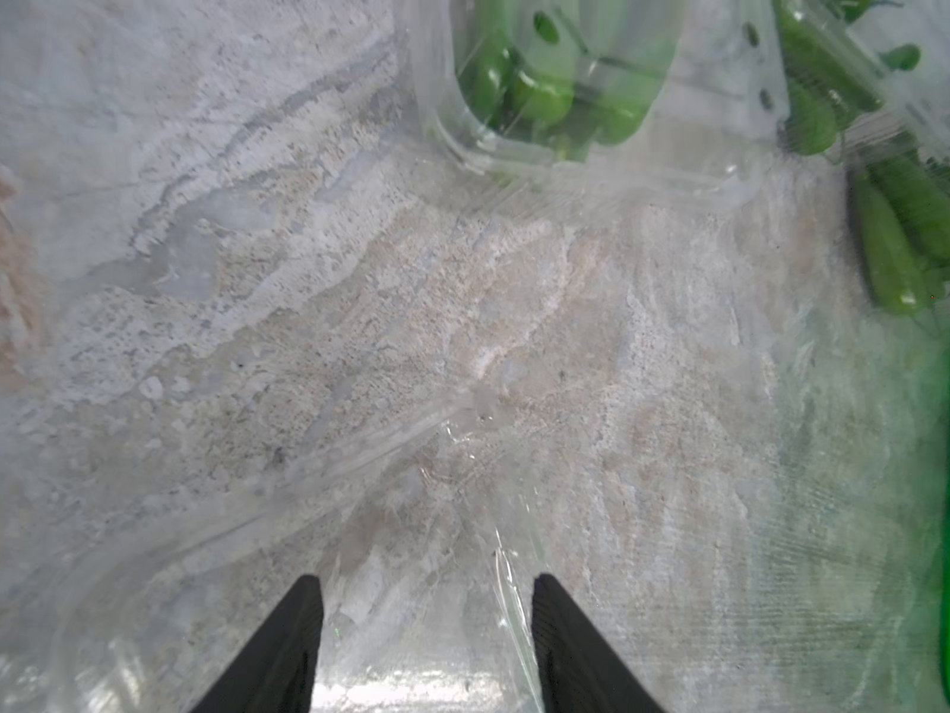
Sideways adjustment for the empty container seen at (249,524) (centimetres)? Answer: Left: 5.5 cm.
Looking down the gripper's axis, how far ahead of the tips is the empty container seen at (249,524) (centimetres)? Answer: 2.6 cm.
